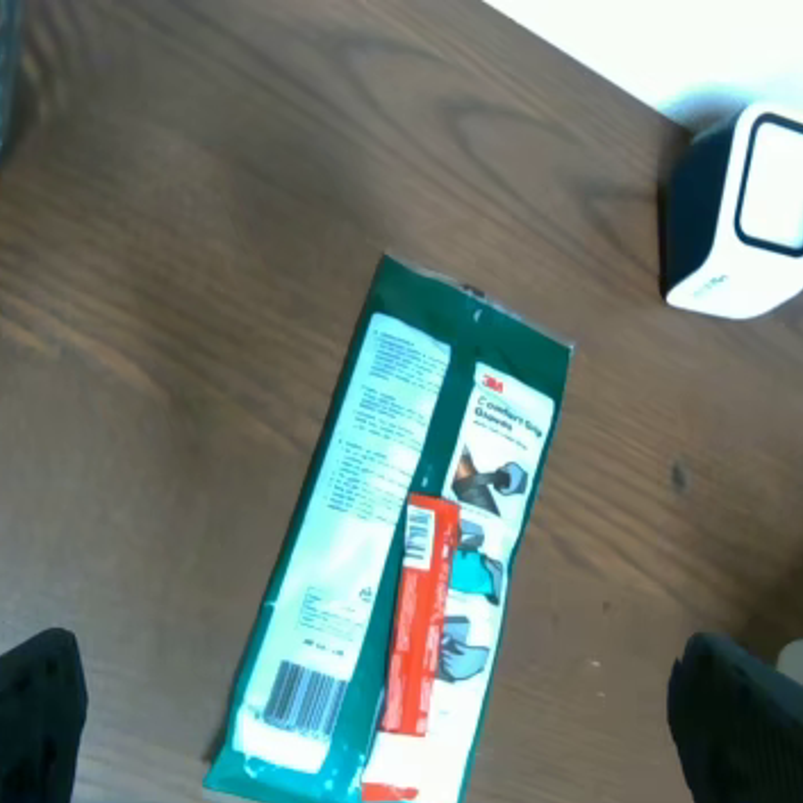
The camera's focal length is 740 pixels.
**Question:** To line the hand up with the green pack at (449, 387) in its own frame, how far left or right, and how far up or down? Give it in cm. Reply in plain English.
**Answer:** Aligning the claw with the green pack at (449, 387) in the tool frame takes 4.5 cm right and 10.7 cm down.

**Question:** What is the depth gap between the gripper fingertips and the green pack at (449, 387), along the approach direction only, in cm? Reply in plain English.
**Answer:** Only counting the approach direction, the green pack at (449, 387) is forward of the fingertip plane by 32.3 cm.

